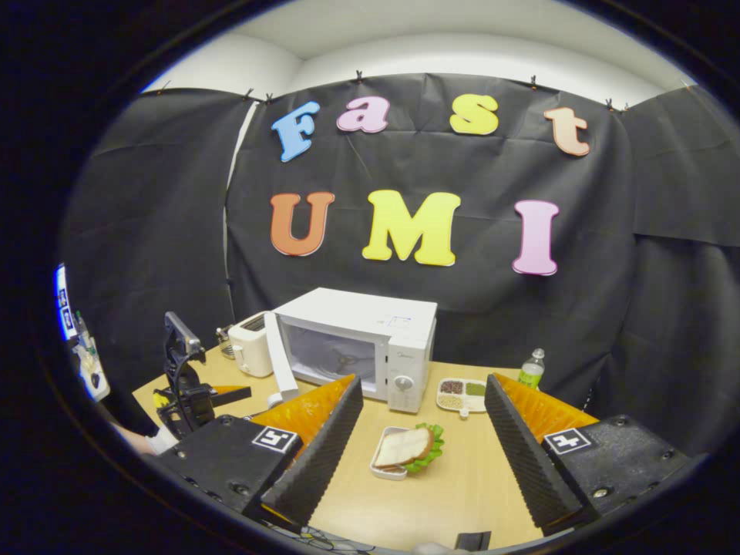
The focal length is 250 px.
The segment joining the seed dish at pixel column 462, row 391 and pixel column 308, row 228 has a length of 90 cm.
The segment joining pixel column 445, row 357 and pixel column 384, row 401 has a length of 41 cm.
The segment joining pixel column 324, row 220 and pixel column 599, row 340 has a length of 127 cm.
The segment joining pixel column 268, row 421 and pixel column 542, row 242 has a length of 92 cm.
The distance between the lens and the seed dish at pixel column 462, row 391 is 61 cm.
